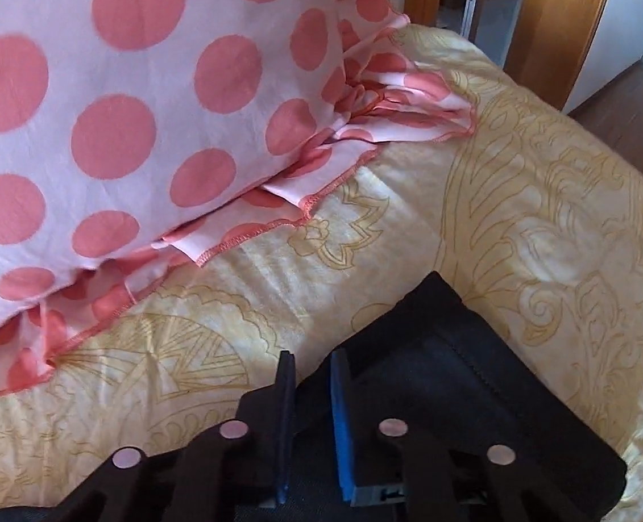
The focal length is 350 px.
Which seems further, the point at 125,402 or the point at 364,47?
the point at 364,47

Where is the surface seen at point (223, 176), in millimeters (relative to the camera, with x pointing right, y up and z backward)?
(-39, 34, -134)

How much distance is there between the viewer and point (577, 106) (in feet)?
4.313

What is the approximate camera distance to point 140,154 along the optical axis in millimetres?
103

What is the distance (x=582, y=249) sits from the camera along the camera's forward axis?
14.3 centimetres

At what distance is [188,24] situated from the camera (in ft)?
0.277

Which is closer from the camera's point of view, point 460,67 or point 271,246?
point 271,246

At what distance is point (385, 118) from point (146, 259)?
0.143 meters

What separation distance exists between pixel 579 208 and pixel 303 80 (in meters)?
0.158

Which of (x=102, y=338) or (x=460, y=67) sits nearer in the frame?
(x=102, y=338)

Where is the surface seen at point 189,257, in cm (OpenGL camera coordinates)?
(-5.8, 0.2, -14.9)

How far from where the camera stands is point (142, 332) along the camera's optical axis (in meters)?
0.137

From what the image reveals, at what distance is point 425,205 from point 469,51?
18.6 centimetres

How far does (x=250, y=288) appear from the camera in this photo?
0.145m

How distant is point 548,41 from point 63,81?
1466 millimetres

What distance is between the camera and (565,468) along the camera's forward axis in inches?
3.61

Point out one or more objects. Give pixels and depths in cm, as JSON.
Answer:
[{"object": "yellow patterned bedspread", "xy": [570, 222], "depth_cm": 15.1}, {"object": "pant leg", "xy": [445, 336], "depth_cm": 12.5}]

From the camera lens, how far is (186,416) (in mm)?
120
